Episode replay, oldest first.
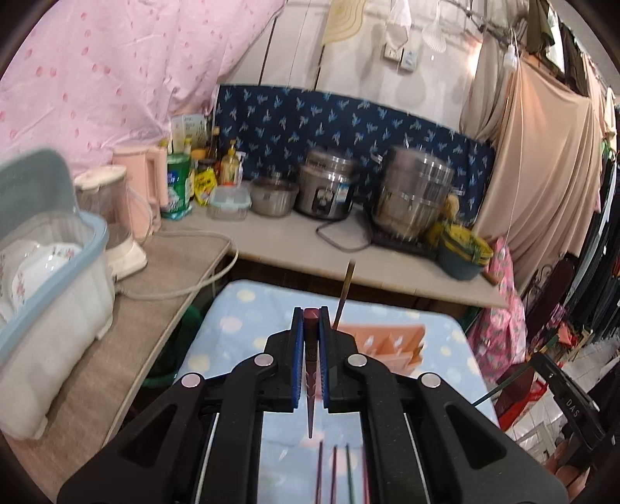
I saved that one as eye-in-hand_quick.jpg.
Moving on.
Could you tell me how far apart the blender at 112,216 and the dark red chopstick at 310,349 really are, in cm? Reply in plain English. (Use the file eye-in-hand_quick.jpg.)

About 66.0 cm, straight-line.

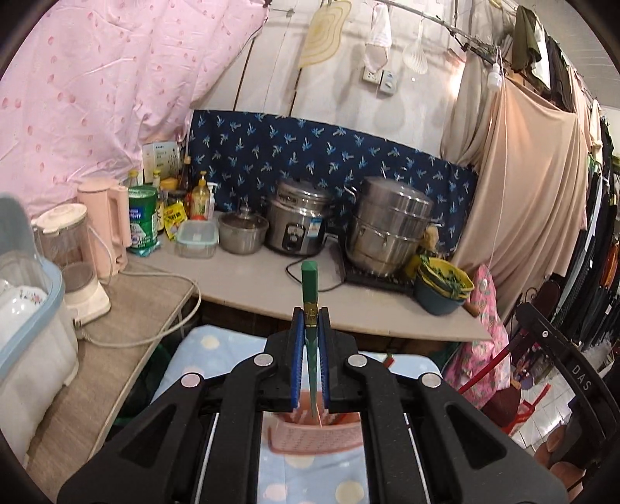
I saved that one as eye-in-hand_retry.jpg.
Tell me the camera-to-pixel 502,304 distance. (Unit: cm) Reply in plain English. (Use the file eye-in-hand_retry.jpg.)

That's 104.6 cm.

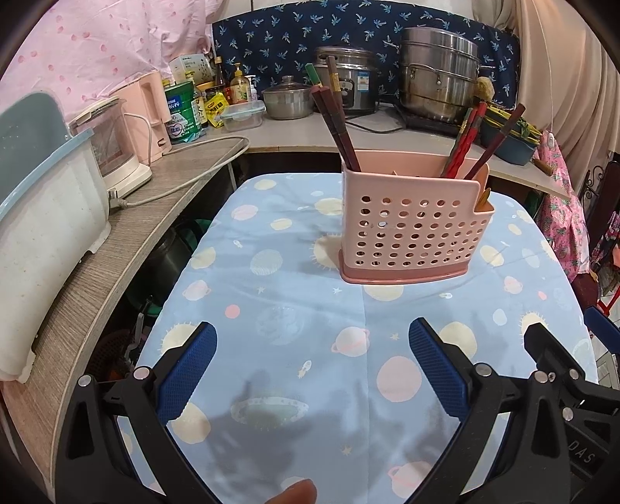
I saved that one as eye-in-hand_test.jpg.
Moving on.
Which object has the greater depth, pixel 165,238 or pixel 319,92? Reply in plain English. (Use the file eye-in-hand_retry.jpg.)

The more distant is pixel 319,92.

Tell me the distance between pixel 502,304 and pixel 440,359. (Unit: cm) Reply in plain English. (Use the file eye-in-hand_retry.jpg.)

About 58.7 cm.

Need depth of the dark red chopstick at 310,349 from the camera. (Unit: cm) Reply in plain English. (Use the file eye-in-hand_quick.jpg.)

It's roughly 11.8 cm from the lens.

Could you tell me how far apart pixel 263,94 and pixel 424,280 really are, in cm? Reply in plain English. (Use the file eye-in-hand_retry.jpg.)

Around 110.2 cm.

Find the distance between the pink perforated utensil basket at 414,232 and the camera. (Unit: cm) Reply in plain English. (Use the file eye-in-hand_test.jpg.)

23.2 cm from the camera.

